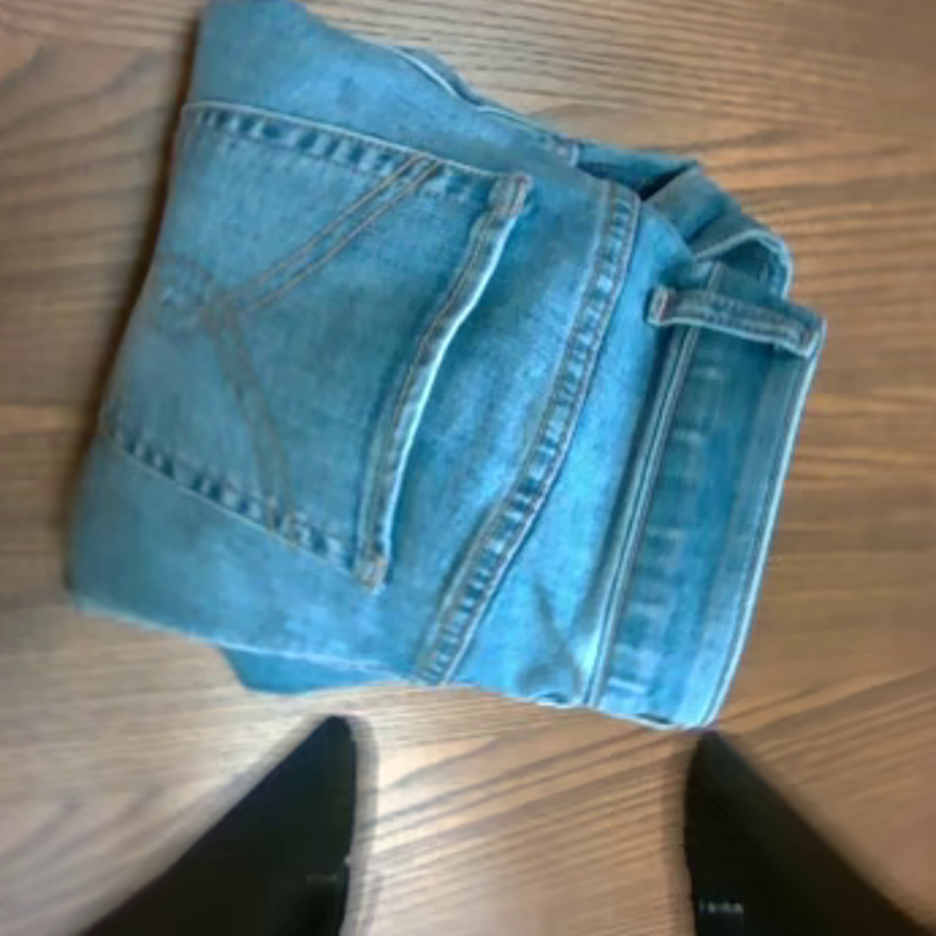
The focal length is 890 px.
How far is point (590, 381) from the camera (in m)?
0.259
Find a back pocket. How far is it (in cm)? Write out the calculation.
Pixel: (335, 231)
Opposite edges: (224, 506), (362, 135)
Span in pixels = sqrt((362 - 224)^2 + (506 - 135)^2) = 396 px
Physical span: about 12.4 cm
Distance from the camera = focal length * physical span / span in pixels = 890 * 12.4 / 396 = 27.9 cm
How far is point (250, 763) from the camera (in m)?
0.376
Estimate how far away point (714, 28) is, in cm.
37.9
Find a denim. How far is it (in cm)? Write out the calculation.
Pixel: (443, 449)
Opposite edges: (138, 307), (783, 477)
Span in pixels = sqrt((783 - 138)^2 + (477 - 307)^2) = 667 px
Physical span: about 20.9 cm
Distance from the camera = focal length * physical span / span in pixels = 890 * 20.9 / 667 = 27.9 cm
